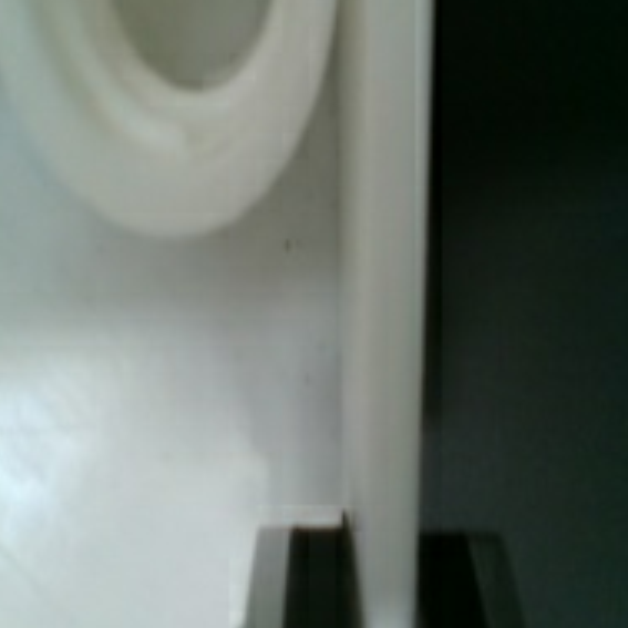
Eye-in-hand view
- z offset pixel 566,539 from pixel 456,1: 0.022 m.
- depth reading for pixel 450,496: 0.087 m.
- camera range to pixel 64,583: 0.084 m.
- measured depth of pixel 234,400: 0.079 m.
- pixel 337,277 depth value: 0.076 m.
